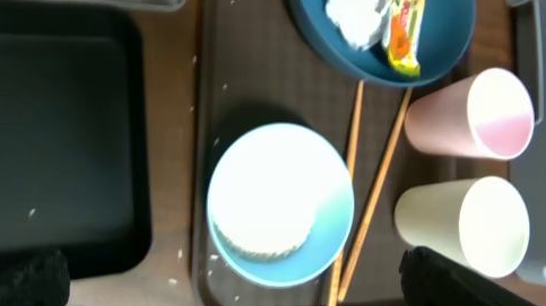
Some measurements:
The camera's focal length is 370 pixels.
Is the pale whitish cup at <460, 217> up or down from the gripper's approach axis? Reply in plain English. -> For pointing at the pale whitish cup at <460, 217>, the required vertical shift in the gripper's frame is down.
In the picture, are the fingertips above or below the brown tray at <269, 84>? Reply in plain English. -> The fingertips appear below the brown tray at <269, 84> in the picture.
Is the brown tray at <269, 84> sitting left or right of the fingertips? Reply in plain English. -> In this image, the brown tray at <269, 84> sits on the gripper's right.
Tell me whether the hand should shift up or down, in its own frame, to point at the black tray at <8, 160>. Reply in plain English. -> To aim directly at the black tray at <8, 160>, the end effector must shift, in its own frame, down.
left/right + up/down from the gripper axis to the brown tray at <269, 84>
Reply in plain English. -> Aligning the claw with the brown tray at <269, 84> in the gripper's frame takes 1.3 inches to the right and 1.2 inches down.
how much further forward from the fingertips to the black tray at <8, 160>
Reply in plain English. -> The approach-axis offset between the TCP and the black tray at <8, 160> is 6.2 inches.
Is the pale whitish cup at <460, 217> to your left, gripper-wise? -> No.
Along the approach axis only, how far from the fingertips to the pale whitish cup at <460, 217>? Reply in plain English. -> In the pointing direction, the distance still to close between the jaws and the pale whitish cup at <460, 217> is 6.0 inches.
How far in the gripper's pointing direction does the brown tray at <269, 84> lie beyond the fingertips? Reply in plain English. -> The forward distance from the fingertips along the gripper's pointing direction to the brown tray at <269, 84> is 9.8 inches.
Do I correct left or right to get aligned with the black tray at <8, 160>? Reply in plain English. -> To line up with the black tray at <8, 160>, the gripper must shift left.
